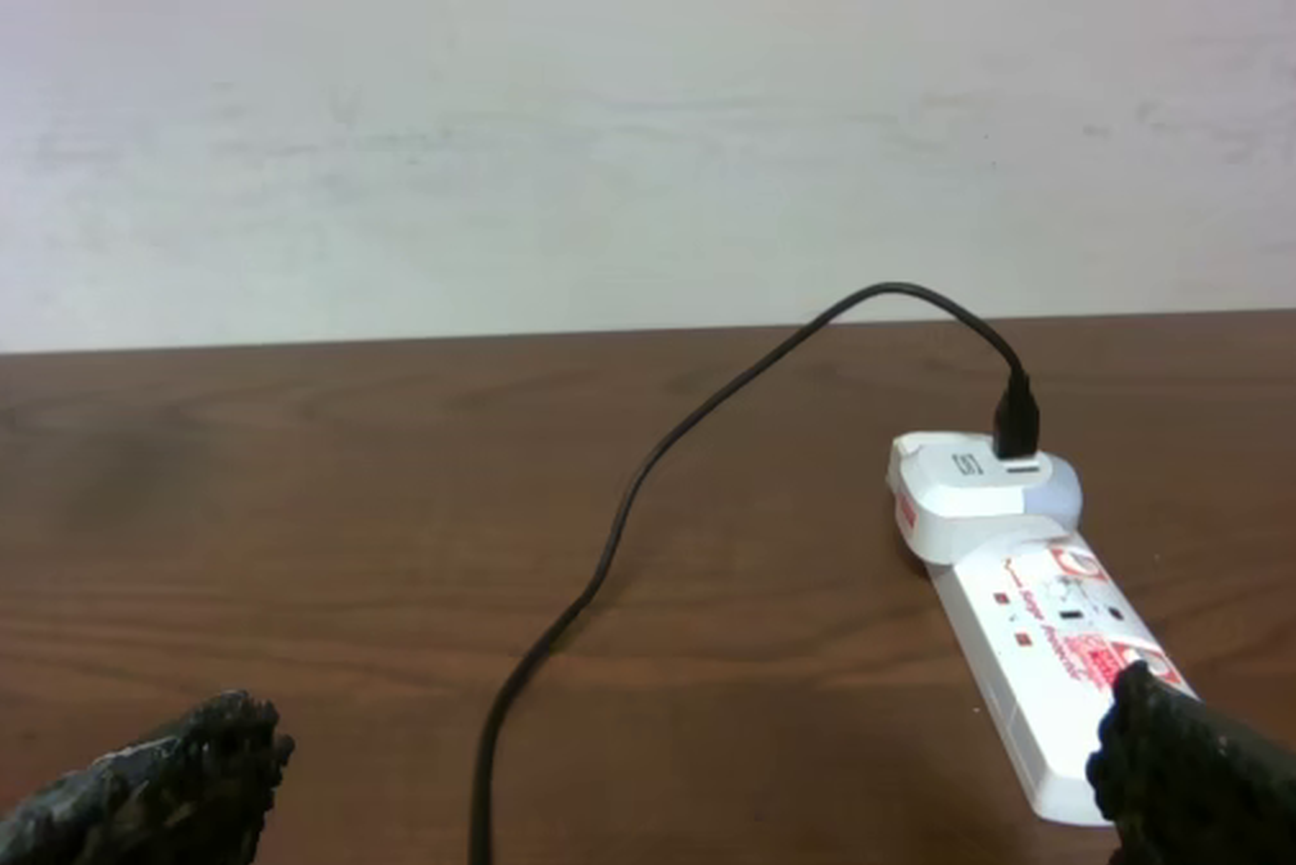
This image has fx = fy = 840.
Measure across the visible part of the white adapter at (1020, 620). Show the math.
Physical size: about 6.6 cm
Edges: (962, 648), (1111, 578)
Size in the image = sqrt((1111 - 962)^2 + (648 - 578)^2) = 165 px
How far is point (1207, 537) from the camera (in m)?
0.384
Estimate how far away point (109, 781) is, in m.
0.072
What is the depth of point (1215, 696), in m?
0.304
